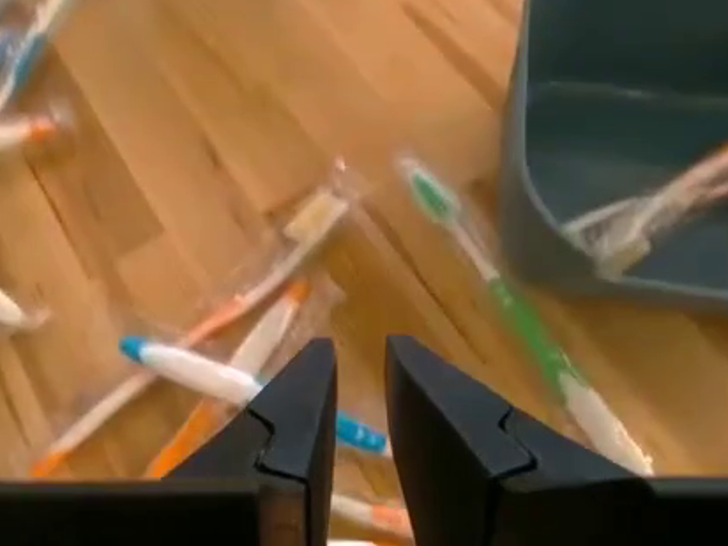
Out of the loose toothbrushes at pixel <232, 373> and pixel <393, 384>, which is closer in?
Pixel <393, 384>
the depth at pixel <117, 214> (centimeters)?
27.6 cm
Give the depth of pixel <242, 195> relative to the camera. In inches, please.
11.2 in
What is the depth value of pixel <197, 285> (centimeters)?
26.6 cm
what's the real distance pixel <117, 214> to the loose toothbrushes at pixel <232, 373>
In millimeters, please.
106 mm
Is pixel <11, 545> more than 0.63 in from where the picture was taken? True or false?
True
